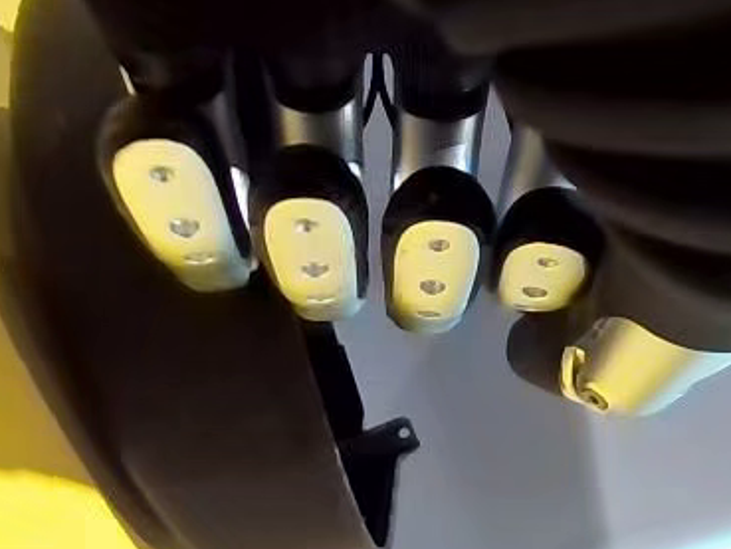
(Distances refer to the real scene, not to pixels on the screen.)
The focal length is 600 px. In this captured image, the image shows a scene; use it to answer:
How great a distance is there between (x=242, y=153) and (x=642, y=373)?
73 mm

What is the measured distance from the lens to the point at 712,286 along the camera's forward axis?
0.067 m

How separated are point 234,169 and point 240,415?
0.052m

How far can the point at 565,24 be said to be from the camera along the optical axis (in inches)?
2.13

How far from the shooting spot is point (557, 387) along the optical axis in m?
0.111

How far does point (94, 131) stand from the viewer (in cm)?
12.5

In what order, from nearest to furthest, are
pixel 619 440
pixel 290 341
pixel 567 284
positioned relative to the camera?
pixel 567 284
pixel 290 341
pixel 619 440

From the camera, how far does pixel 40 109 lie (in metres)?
0.130

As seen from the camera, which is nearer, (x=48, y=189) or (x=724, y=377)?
(x=48, y=189)

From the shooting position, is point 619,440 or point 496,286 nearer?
point 496,286

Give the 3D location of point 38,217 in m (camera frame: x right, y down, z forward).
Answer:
(-0.061, -0.010, 0.126)

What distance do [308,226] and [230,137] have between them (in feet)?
0.056

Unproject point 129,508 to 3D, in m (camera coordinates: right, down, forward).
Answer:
(-0.050, 0.050, 0.131)

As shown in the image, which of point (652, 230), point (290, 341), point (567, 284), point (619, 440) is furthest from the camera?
point (619, 440)

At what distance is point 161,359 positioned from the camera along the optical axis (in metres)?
0.123

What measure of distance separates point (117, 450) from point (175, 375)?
0.020 meters

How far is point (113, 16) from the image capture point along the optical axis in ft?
0.243

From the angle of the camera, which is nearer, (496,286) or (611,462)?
(496,286)

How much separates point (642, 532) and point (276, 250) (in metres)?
0.853

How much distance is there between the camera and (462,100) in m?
0.111

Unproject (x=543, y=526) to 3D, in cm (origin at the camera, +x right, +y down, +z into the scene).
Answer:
(24.0, 34.2, 75.7)

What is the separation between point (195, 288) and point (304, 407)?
0.033 meters

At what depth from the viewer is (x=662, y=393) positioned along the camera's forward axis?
0.091 metres
